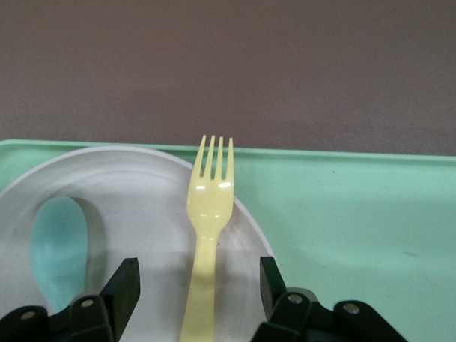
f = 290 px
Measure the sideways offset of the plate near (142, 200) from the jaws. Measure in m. left: 0.039
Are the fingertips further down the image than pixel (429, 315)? No
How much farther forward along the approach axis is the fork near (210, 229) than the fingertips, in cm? 0.7
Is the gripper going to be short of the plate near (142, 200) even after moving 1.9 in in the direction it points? No
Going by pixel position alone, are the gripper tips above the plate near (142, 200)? No
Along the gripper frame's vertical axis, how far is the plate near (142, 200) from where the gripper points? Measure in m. up: 0.032
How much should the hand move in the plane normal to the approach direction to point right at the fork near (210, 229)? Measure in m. right: 0.006; up: 0.021
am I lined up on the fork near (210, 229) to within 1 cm No
